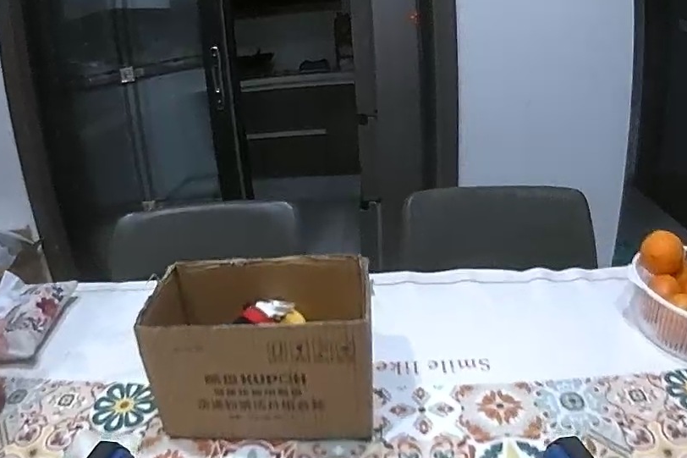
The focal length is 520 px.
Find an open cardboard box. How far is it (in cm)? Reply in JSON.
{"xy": [265, 375], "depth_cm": 50.1}
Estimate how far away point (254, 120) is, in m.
3.450
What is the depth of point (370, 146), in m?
1.832
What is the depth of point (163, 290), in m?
0.569
